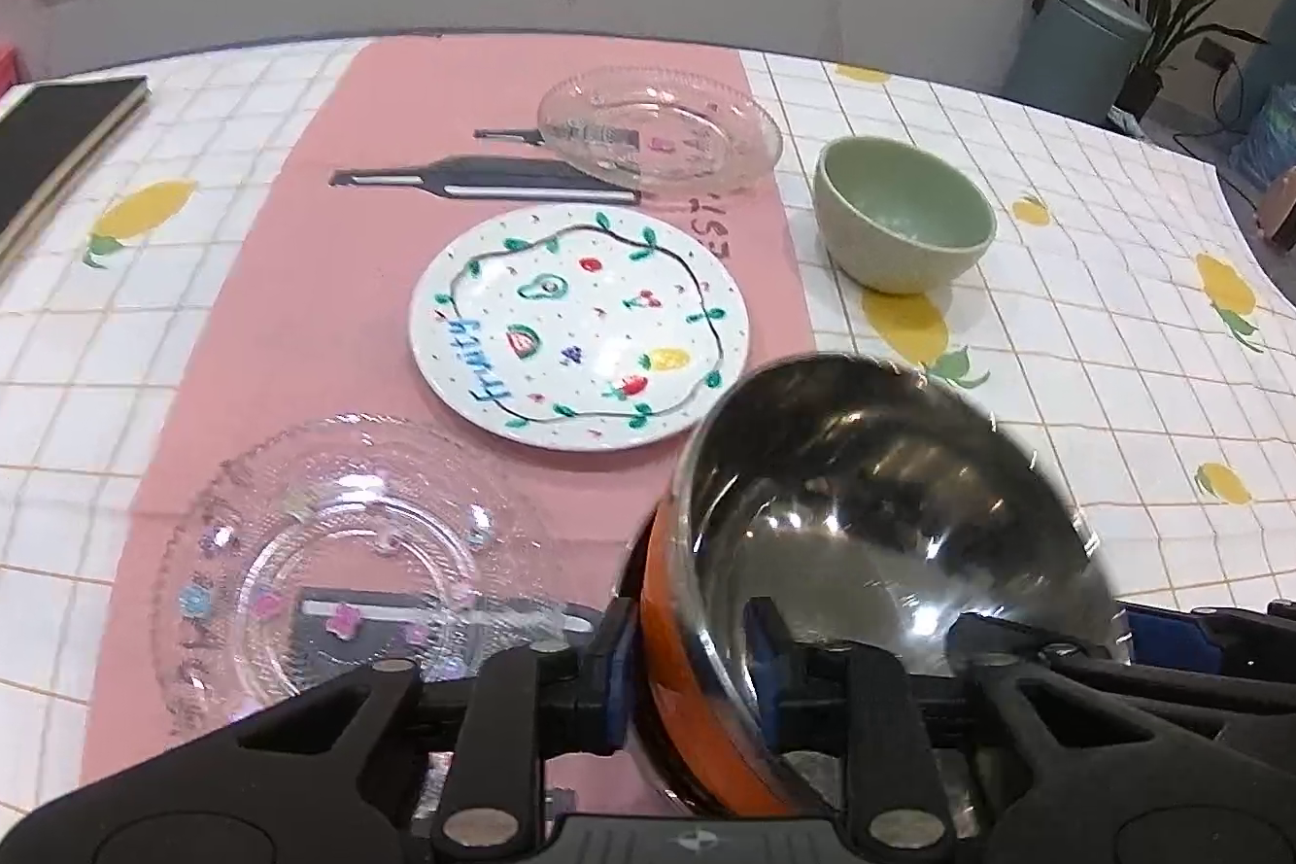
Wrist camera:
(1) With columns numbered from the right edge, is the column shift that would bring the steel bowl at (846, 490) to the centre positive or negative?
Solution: Positive
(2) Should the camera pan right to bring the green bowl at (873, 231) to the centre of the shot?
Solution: Yes
